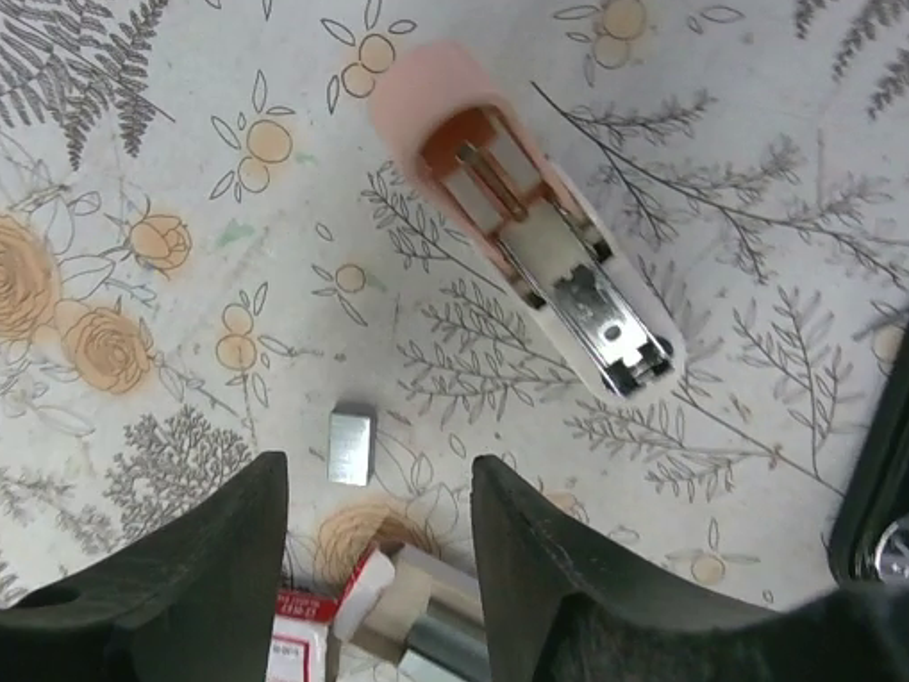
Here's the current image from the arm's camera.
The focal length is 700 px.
How far ahead of the fingertips, along the approach axis, is the stapler seen at (456, 138)? I need it in m. Tell me briefly.
Close to 0.027 metres.

On which side, left or right, of the fingers is the stapler seen at (456, 138)? Tell me briefly.
Right, no doubt.

